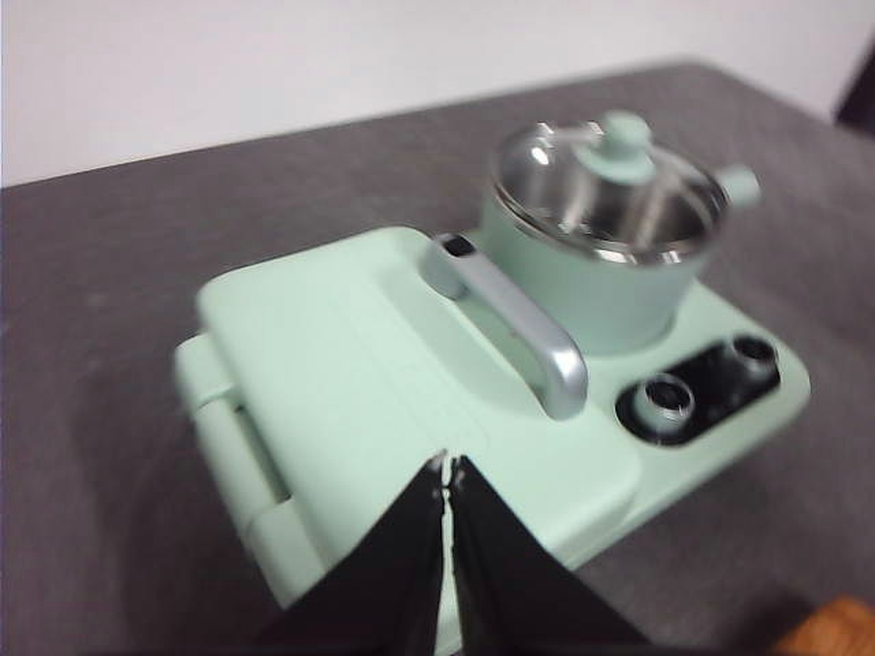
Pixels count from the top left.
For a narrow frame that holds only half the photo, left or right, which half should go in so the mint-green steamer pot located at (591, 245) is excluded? left
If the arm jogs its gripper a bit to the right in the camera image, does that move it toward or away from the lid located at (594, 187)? toward
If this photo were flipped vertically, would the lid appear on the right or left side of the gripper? right
